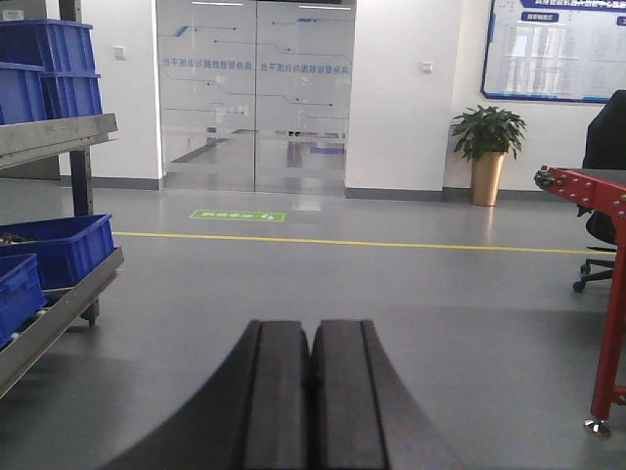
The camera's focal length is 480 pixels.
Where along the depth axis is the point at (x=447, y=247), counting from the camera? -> It's roughly 3.23 meters from the lens.
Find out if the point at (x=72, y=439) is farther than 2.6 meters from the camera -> no
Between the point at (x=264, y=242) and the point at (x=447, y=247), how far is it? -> Best guess: 1.22 meters.
